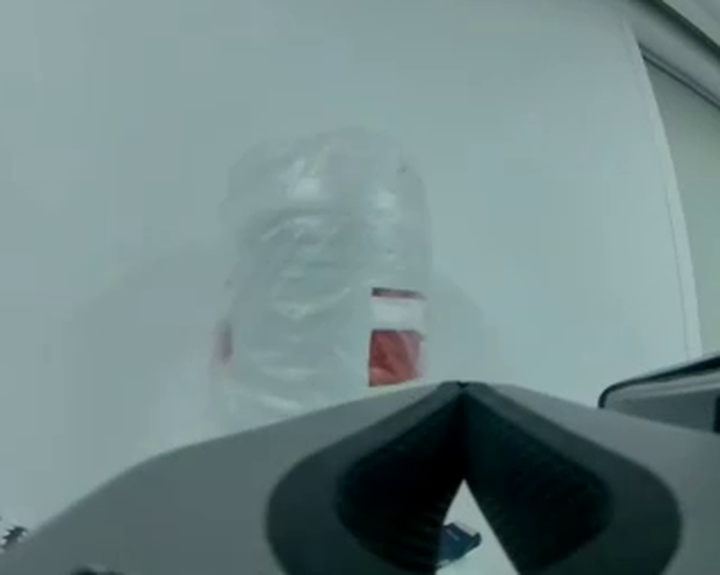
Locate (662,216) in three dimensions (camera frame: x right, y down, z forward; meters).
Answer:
(0.941, -0.193, 0.786)

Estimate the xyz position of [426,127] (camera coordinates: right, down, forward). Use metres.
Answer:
(0.134, -0.348, 0.685)

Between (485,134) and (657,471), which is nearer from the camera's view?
(657,471)

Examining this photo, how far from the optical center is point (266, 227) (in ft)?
1.155

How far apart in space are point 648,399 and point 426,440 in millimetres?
110

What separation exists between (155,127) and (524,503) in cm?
77.3

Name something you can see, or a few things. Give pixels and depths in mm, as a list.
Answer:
- bottle [320,275]: 341 mm

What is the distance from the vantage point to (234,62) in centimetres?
64.1

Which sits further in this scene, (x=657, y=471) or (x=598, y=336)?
(x=598, y=336)

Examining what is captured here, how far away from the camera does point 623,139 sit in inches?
31.24

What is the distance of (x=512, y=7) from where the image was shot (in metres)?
0.785

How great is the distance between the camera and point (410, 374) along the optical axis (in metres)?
0.367

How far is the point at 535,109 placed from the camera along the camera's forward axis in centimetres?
74.2

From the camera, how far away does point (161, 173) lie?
1.976ft

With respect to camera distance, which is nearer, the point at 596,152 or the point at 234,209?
the point at 234,209

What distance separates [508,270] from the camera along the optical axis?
676 mm

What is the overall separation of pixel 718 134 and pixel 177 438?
2.848 m

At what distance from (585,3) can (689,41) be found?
1070 mm
